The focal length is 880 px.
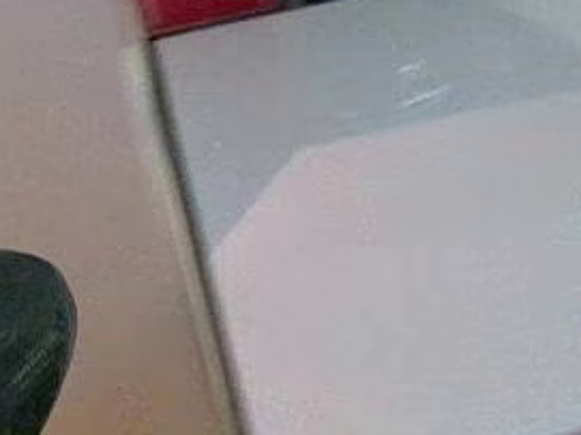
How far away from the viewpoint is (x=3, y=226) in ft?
1.27

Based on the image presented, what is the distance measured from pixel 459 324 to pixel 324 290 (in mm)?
70

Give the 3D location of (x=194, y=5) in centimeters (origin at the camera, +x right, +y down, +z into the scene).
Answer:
(-10.6, -23.4, 95.1)

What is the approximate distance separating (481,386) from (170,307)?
158 mm

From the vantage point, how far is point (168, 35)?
95.5 cm

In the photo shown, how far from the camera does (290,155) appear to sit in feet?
1.86

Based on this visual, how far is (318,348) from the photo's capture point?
378 millimetres

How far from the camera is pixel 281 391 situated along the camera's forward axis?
0.36 meters

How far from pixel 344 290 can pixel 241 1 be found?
61.2cm

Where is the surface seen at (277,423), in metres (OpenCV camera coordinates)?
(-0.005, 0.081, 0.342)

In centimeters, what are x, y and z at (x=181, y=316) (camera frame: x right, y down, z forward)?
(-5.4, 4.8, 42.8)

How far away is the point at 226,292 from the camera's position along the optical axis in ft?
1.41

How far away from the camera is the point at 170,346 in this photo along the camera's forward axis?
0.43m

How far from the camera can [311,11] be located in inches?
34.93

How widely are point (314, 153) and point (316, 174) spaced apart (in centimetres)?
3.1

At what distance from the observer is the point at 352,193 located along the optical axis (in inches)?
19.84
